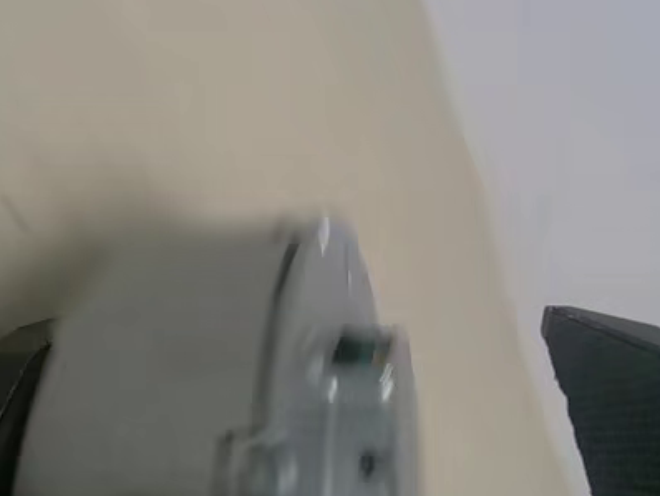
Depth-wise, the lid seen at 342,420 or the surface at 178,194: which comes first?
The lid seen at 342,420, it seems.

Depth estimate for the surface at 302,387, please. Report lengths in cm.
The depth is 6.8 cm.

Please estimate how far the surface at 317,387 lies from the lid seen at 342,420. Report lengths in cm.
Approximately 0.4 cm.

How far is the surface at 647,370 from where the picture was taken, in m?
The camera is 0.079 m from the surface at 647,370.

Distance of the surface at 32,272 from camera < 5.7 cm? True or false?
false

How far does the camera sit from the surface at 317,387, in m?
It's 0.069 m away.

